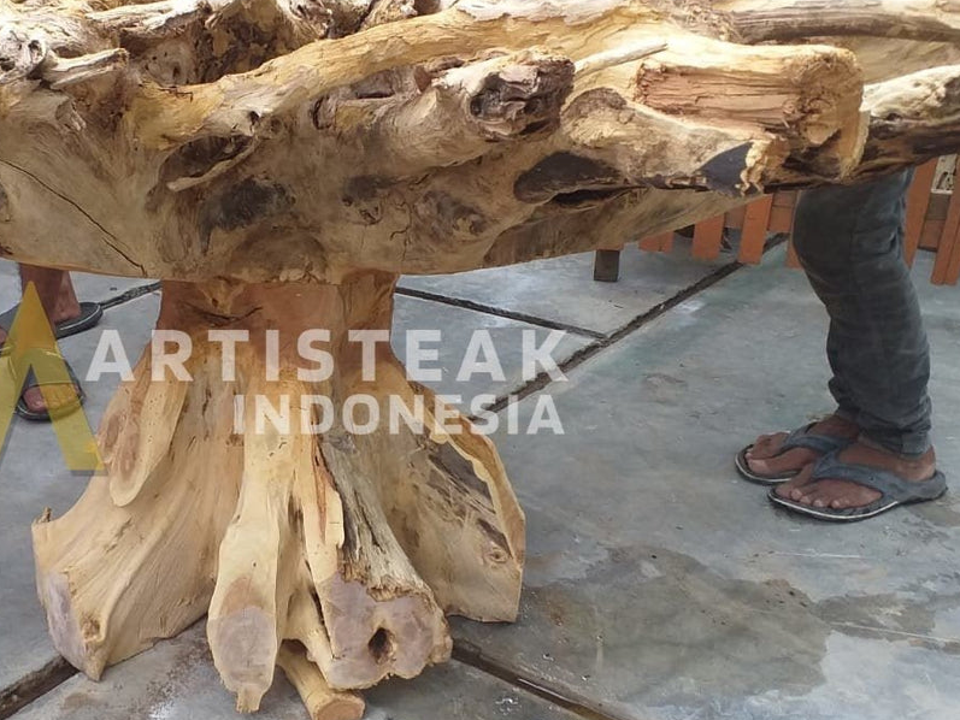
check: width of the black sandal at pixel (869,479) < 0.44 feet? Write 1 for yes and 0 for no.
1
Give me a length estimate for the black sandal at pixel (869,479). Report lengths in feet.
0.9
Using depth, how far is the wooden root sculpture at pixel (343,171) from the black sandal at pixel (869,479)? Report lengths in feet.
3.9
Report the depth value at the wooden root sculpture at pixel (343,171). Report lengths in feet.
5.7
